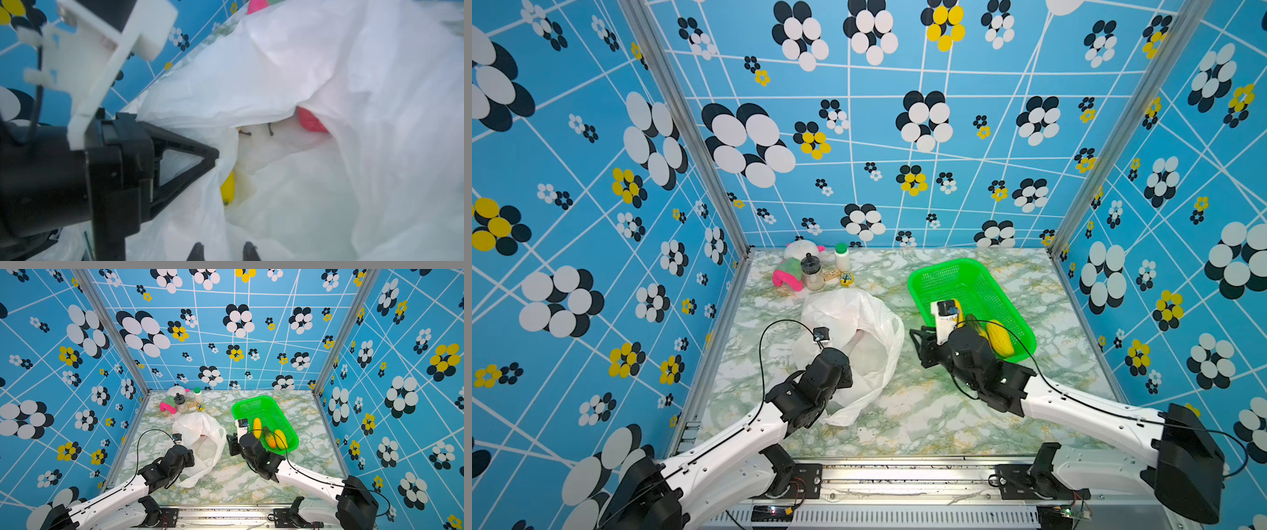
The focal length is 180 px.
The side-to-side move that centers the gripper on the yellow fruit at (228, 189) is 0.015 m to the right.
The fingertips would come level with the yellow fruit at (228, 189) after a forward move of 0.139 m.
